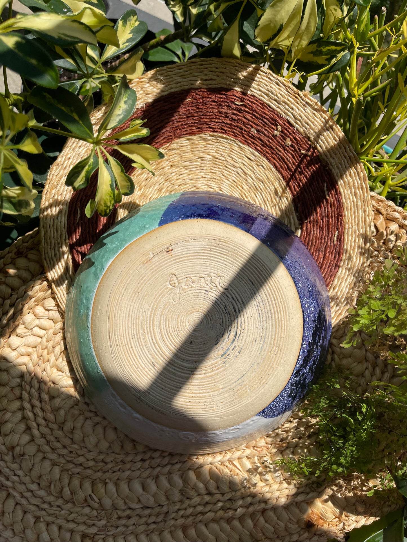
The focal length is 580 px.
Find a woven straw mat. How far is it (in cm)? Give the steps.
Location: (233, 161)
Edge pixels: (53, 164), (363, 172)
Apparent span = √((363 - 53)² + (172 - 164)²) = 310 px
Physical span ≈ 34.1 cm
Distance = focal length × physical span / apparent span = 580 × 34.1 / 310 = 63.8 cm
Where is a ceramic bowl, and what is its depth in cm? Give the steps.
Location: (198, 322)
Edge pixels: (83, 385), (313, 259)
Apparent span = √((313 - 83)² + (385 - 259)²) = 262 px
Physical span ≈ 24.2 cm
Distance = focal length × physical span / apparent span = 580 × 24.2 / 262 = 53.6 cm
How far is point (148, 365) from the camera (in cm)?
52.8
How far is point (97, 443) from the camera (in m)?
0.616
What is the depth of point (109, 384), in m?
0.543
